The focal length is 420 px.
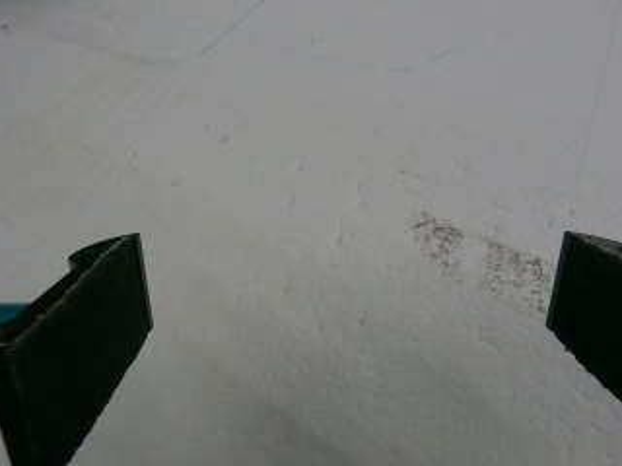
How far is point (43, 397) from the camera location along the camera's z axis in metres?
0.059

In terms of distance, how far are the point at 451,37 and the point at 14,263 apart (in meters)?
0.240

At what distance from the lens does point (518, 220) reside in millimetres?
160

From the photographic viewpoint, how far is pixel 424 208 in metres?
0.166

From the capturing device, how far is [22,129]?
0.221 metres

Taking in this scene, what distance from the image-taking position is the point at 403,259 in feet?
0.506

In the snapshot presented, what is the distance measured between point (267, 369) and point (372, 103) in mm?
134

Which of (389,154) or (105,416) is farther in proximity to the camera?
(389,154)

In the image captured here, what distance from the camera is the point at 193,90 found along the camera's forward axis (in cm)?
22.5

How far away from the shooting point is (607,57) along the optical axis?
0.690 feet

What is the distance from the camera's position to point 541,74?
0.207m

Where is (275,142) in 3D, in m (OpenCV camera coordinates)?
(-0.017, -0.042, 0.196)

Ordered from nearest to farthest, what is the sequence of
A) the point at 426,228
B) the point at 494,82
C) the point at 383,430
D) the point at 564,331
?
the point at 564,331 < the point at 383,430 < the point at 426,228 < the point at 494,82

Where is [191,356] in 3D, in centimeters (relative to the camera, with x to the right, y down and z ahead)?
(-4.0, 4.2, 14.1)

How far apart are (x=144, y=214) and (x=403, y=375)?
0.400 feet

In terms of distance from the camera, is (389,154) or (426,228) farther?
(389,154)

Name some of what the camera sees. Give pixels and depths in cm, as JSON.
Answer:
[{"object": "bare white worktop", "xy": [300, 146], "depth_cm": 19.2}]

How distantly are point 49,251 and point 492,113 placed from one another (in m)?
0.202
